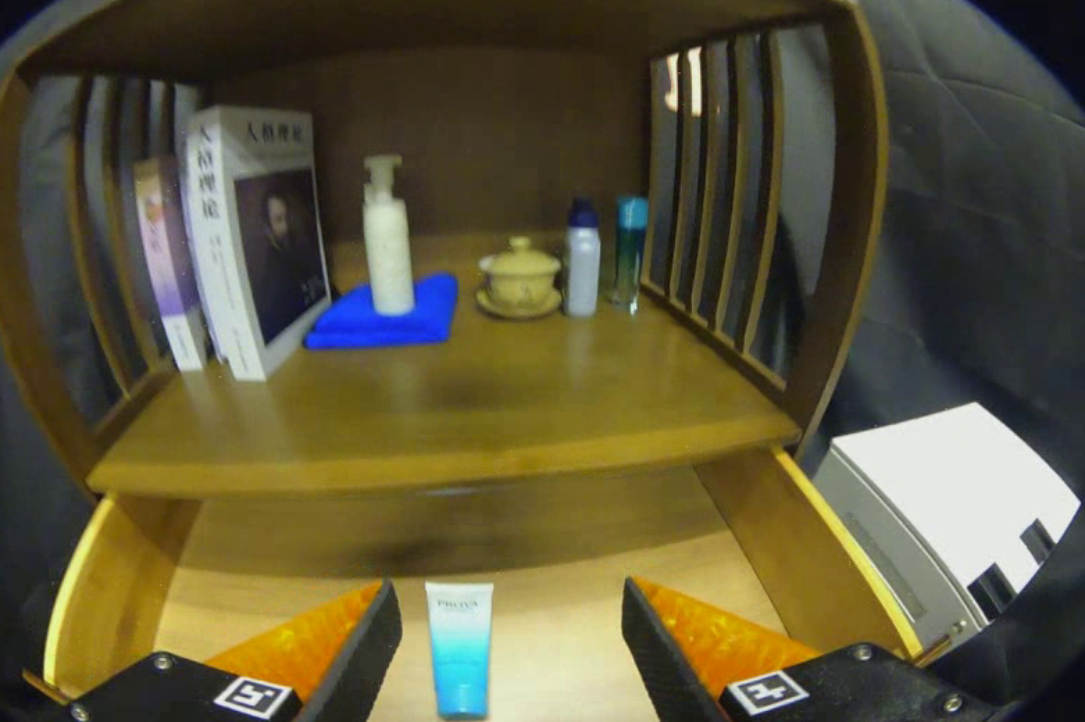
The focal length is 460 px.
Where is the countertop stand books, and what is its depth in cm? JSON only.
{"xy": [250, 240], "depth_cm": 30.3}
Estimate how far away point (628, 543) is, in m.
0.33
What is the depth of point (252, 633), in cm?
24.6
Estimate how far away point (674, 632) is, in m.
0.10
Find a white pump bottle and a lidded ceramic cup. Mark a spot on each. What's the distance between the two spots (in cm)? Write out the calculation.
White pump bottle: pixel (385, 238), depth ~ 39.4 cm
Lidded ceramic cup: pixel (520, 278), depth ~ 41.3 cm
Difference in the image plane ~ 13.4 cm
Depth difference = 41.3 - 39.4 = 1.9 cm
Straight-line distance = sqrt(difference in the image plane**2 + depth difference**2) = sqrt(13.4**2 + 1.9**2) = 13.5 cm
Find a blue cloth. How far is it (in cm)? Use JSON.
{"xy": [385, 314], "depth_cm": 42.3}
